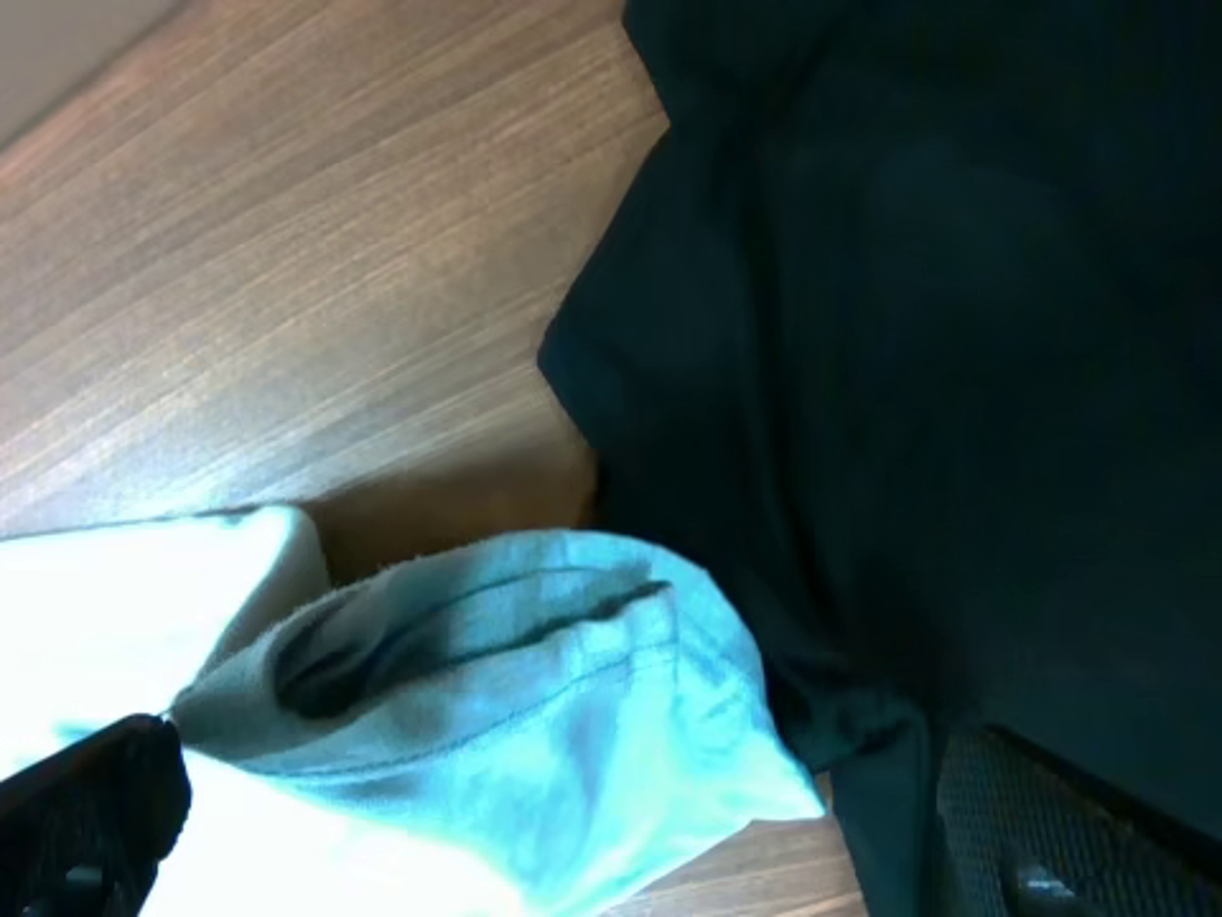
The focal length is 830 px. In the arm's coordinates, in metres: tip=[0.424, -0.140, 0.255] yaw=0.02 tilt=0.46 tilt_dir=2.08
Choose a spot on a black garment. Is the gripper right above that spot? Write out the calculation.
Black garment: pixel (963, 347)
Spot straight below the gripper: (705, 528)
Offset right in the image ≈ 0.098 m
Offset up in the image ≈ 0.072 m
Image right, in the arm's axes = (cos(yaw), sin(yaw)) = (cos(0.02), sin(0.02)) = (1.000, 0.020)
Image up, in the arm's axes = (-sin(yaw), cos(yaw)) = (-0.020, 1.000)
Move = offset right * image right + offset up * image up = 0.098 * (1.000, 0.020) + 0.072 * (-0.020, 1.000) = (0.097, 0.074) m
Target = tip + move = (0.424, -0.140) + (0.097, 0.074) = (0.521, -0.066) m
Distance to move = sqrt(0.097^2 + 0.074^2) = 0.122 m
Lined up (within 0.02 m)? 0.122 >= 0.02, so no
